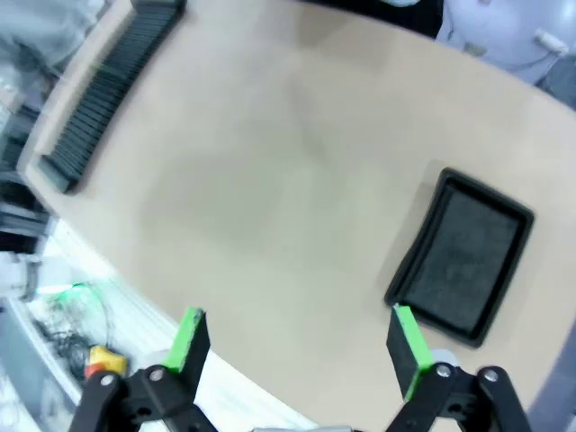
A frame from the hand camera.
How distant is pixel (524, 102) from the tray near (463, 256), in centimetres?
25.8 cm
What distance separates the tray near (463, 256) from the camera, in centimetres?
36.0 cm
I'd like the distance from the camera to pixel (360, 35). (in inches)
17.9 in
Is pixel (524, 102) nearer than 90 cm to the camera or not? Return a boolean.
true
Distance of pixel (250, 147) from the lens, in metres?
0.477 m
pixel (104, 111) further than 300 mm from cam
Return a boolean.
true
